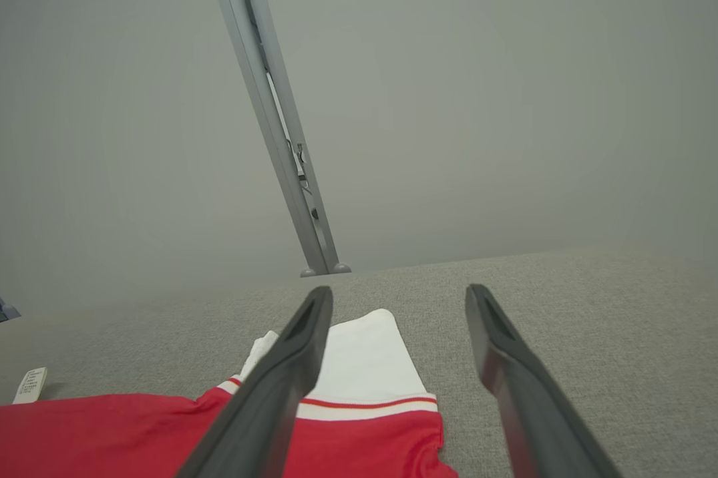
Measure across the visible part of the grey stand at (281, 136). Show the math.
Actual size ≈ 7.4 cm
Edges: (265, 142), (302, 130)
Size in pixels = √((302 - 265)² + (142 - 130)²) = 39 px
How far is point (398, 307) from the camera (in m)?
0.321
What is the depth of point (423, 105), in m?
0.568
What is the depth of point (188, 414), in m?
0.218
